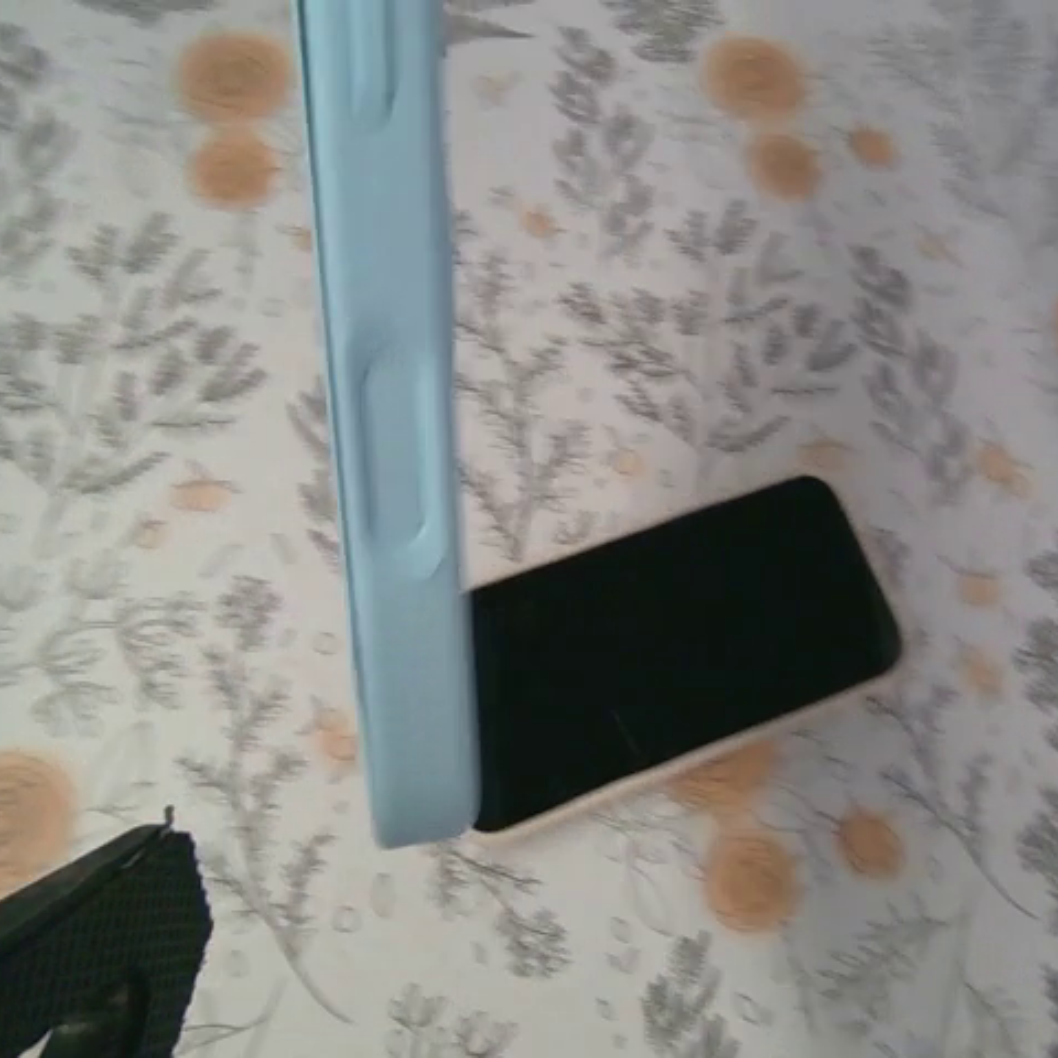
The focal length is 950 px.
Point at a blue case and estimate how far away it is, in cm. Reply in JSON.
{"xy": [380, 159], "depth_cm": 9.2}
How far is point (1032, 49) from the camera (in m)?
0.397
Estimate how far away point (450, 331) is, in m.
0.099
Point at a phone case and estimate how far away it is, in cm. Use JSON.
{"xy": [646, 781], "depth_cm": 28.5}
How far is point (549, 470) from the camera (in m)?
0.311
